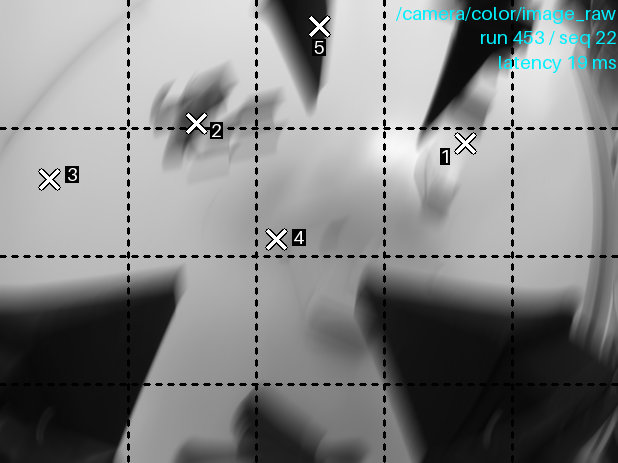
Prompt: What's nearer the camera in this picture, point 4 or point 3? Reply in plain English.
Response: Point 4, I think.

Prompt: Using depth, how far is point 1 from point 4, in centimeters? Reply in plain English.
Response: The distance is about 18 centimeters.

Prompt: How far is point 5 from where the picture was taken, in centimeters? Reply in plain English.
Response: 15 centimeters or so.

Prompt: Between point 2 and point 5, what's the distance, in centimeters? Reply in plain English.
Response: It's about 15 centimeters.

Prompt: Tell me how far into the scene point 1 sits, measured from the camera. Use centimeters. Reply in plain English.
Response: About 22 centimeters from the camera.

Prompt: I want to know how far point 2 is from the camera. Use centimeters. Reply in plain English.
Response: I'd estimate 24 centimeters.

